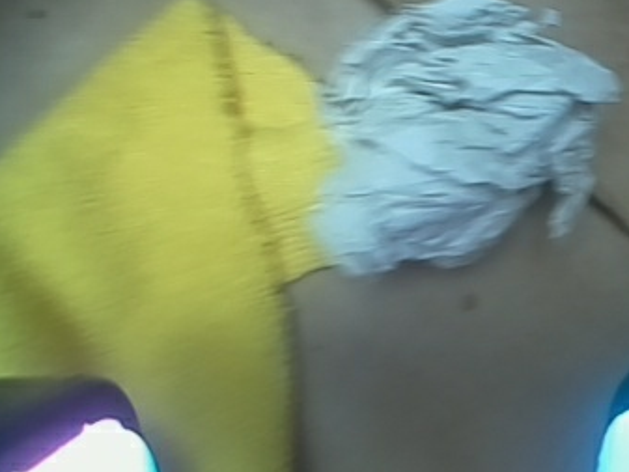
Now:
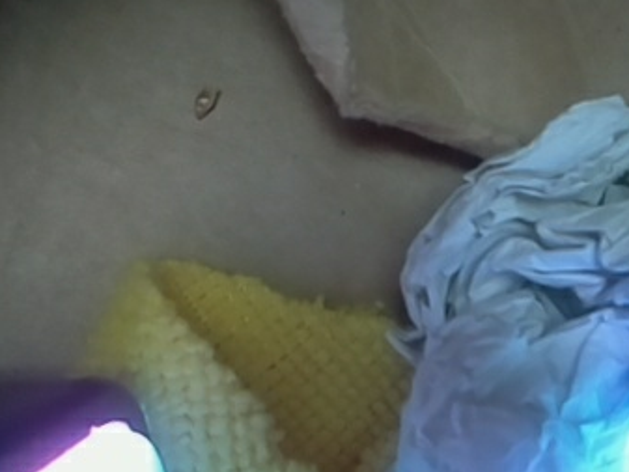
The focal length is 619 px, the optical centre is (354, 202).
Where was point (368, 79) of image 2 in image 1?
out of view
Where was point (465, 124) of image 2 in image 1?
out of view
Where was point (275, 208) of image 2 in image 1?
out of view
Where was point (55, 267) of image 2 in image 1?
out of view
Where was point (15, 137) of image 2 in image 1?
out of view
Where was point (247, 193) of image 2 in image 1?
out of view
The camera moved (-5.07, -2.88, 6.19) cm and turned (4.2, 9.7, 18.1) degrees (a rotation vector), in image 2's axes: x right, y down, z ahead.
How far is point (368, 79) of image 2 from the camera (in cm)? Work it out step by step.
In image 1: out of view, so can't triangulate
Depth by eye ≈ 7.9 cm
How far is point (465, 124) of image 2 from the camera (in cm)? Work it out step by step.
In image 1: out of view, so can't triangulate
Depth by eye ≈ 8.6 cm
